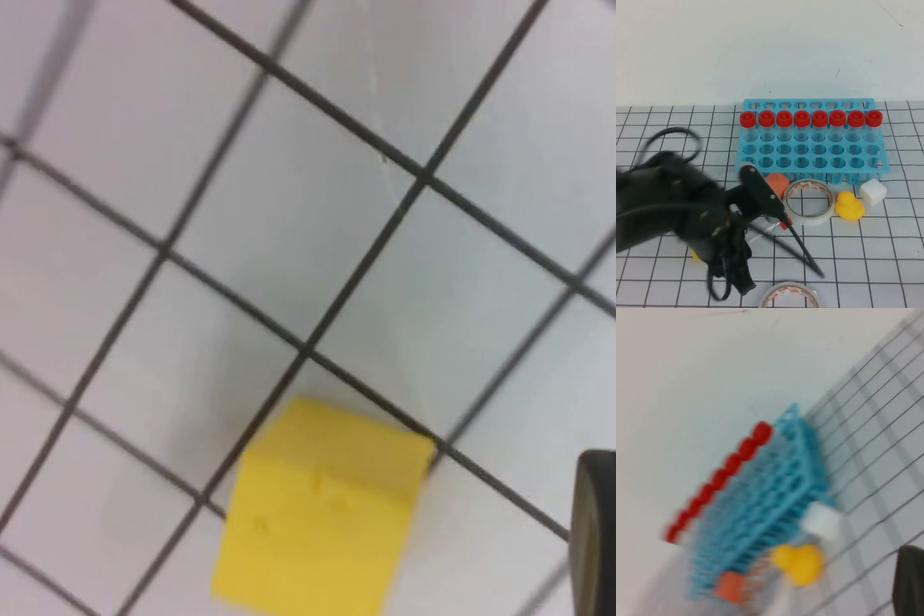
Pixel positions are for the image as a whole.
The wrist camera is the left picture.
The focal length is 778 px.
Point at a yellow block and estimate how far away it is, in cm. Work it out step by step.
Position in the image: (321, 515)
Edges: (233, 490), (404, 541)
Span in the image = √((404 - 233)² + (541 - 490)²) = 178 px
True span ≈ 3.7 cm
Depth = focal length × true span / span in the image = 778 × 3.7 / 178 = 16.2 cm
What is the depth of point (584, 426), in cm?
18.4
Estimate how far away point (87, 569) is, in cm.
21.2
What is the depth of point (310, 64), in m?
0.178
